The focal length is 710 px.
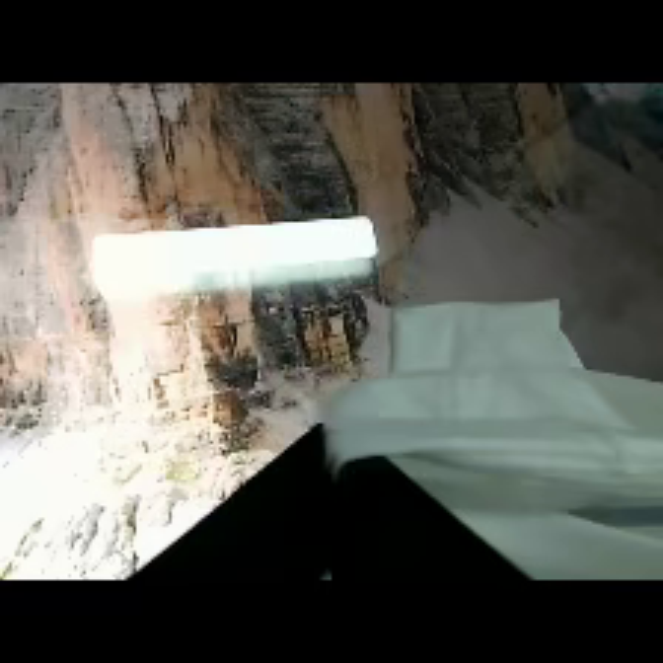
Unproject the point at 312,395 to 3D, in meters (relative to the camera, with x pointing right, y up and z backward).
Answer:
(0.002, -0.044, -0.594)

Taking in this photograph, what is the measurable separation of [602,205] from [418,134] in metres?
0.219

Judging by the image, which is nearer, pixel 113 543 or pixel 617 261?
pixel 113 543

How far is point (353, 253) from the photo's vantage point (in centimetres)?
63.8

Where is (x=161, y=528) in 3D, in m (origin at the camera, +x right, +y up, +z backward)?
(-0.110, -0.138, -0.527)

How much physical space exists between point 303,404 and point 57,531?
21.1 centimetres

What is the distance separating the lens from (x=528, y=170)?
28.74 inches

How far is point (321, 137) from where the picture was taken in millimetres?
655

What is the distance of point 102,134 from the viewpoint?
0.584 metres

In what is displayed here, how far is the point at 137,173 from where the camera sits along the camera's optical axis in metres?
0.587

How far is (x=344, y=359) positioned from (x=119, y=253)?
205mm

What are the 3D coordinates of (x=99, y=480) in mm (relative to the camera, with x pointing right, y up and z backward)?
(-155, -102, -522)

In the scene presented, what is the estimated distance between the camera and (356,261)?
0.637 m

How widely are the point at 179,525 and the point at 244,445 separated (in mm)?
78

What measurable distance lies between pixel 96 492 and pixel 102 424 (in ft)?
0.164

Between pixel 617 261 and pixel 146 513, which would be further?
pixel 617 261

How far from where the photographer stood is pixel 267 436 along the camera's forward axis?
0.573m

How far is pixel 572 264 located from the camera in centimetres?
72.2

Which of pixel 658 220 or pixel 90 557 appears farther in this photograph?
pixel 658 220

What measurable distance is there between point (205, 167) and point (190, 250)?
0.078 m

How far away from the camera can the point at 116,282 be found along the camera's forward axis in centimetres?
55.9
